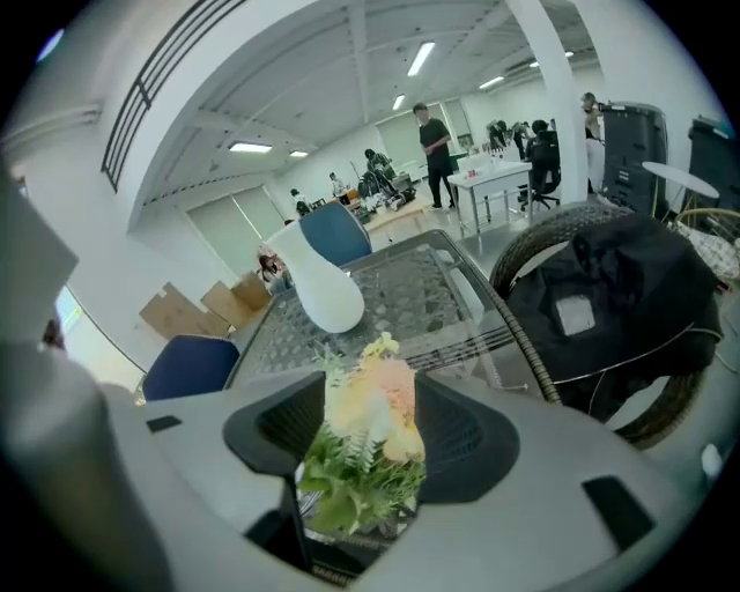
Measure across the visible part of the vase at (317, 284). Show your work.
Real span ≈ 19.4 cm
Edge pixels: (271, 236), (355, 324)
Apparent span = √((355 - 271)² + (324 - 236)²) = 122 px
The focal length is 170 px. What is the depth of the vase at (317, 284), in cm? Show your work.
Depth = focal length × real span / apparent span = 170 × 19.4 / 122 = 27.0 cm
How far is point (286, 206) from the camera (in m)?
5.445
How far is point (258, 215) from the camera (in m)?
4.369
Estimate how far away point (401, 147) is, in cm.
481.1
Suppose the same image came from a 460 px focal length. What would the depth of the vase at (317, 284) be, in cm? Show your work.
Depth = focal length × real span / apparent span = 460 × 19.4 / 122 = 73.1 cm
